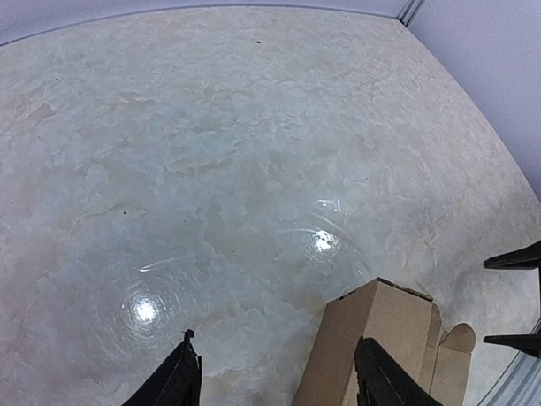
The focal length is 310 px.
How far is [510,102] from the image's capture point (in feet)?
1.756

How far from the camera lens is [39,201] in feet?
0.805

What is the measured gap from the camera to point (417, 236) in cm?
34.1

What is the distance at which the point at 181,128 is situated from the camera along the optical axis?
1.069 ft

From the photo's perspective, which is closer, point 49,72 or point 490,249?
point 49,72

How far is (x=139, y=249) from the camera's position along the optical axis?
0.837 feet

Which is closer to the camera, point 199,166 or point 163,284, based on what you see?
point 163,284

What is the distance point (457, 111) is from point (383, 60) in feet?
0.579

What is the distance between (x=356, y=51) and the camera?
50.6 cm

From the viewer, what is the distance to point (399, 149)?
404mm

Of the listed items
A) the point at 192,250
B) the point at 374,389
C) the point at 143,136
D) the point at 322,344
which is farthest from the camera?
the point at 143,136

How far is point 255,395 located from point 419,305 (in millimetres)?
147

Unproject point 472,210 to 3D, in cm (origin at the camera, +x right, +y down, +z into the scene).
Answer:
(29.6, 1.1, 39.2)

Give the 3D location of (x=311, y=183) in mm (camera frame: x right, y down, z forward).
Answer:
(44, -21, 335)

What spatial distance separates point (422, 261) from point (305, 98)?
254 millimetres

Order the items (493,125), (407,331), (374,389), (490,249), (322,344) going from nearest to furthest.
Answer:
(374,389)
(407,331)
(322,344)
(490,249)
(493,125)

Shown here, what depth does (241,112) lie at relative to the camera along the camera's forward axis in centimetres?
35.8

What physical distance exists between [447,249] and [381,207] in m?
0.108

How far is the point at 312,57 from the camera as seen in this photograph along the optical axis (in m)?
0.455

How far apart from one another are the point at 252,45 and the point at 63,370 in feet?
1.532

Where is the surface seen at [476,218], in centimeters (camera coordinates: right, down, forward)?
(30.1, 2.3, 38.8)

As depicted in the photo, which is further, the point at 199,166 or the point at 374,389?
the point at 199,166

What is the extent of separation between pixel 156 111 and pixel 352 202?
9.59 inches
